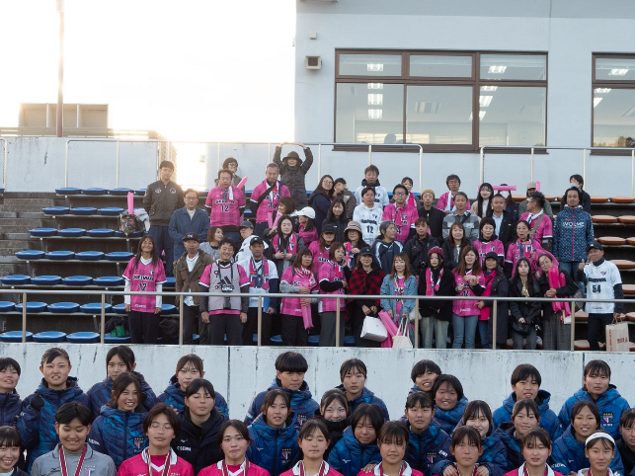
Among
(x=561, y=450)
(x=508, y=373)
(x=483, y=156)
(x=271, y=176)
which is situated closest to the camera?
(x=561, y=450)

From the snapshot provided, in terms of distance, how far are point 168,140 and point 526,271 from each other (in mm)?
9590

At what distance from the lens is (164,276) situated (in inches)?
592

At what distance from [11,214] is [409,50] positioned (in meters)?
9.16

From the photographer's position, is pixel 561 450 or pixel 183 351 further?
pixel 183 351

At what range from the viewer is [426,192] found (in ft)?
52.7

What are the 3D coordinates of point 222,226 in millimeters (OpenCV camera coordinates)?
(-1564, -176, 16637)

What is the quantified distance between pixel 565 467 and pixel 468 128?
15365mm

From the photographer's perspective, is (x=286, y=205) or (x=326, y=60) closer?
(x=286, y=205)

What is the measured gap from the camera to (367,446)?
7.13m

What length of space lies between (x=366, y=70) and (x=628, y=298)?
31.8 ft

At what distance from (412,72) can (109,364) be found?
15.6 metres

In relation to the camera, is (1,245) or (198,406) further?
(1,245)

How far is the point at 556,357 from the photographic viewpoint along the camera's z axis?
44.6ft

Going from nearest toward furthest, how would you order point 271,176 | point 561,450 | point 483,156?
point 561,450 → point 271,176 → point 483,156

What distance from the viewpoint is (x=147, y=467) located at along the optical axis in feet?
22.4

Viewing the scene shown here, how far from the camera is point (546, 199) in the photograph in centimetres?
1660

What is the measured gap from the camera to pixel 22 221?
65.4 ft

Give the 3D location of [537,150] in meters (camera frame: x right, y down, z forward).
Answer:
(4.78, -1.89, 21.36)

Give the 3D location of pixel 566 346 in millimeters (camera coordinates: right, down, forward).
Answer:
(3529, 1529, 13761)

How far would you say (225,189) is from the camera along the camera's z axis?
16650mm

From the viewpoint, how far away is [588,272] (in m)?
14.7

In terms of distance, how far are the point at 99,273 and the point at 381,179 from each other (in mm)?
6443
